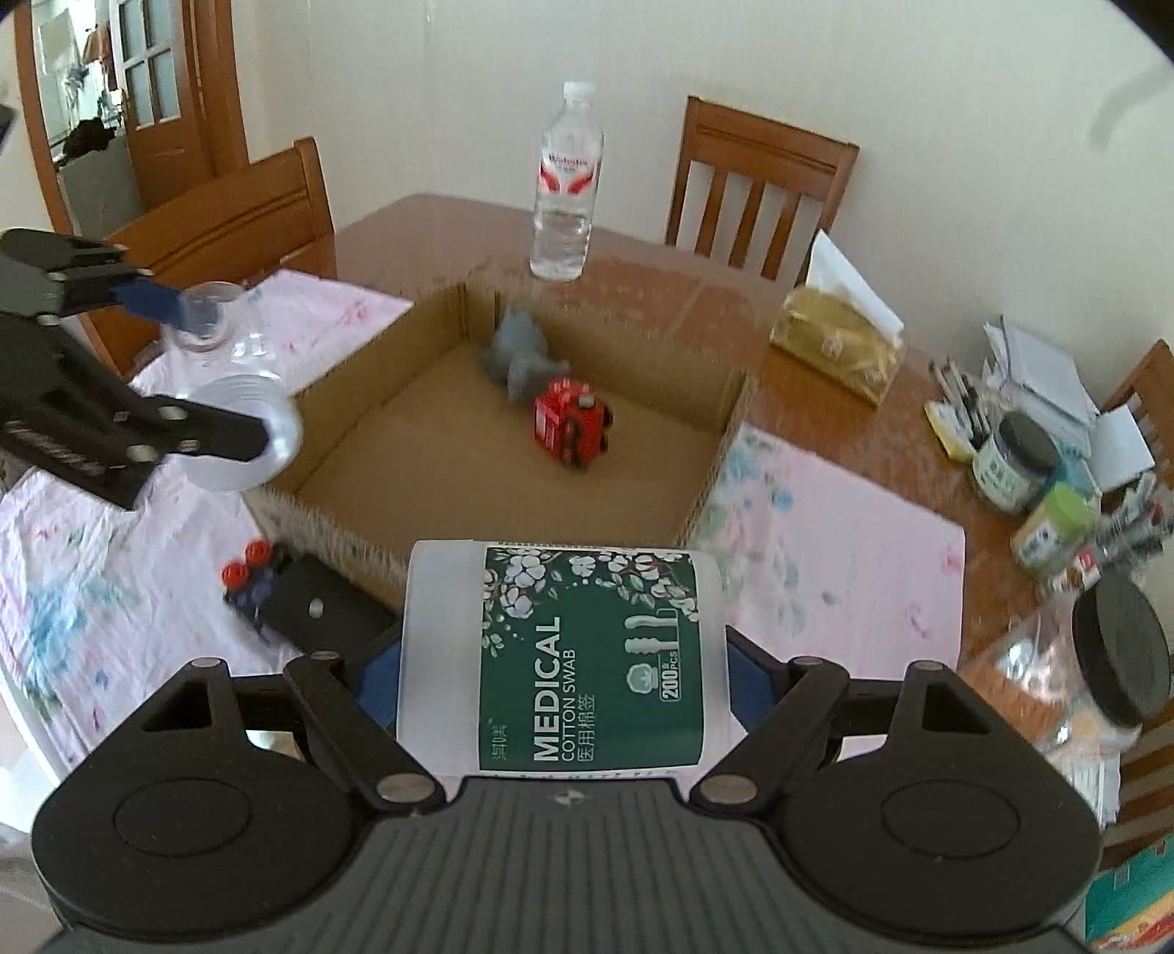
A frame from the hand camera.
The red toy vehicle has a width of 5.5 cm.
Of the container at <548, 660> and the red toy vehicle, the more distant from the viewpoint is the red toy vehicle.
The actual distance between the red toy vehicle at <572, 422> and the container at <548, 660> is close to 23.8 cm.
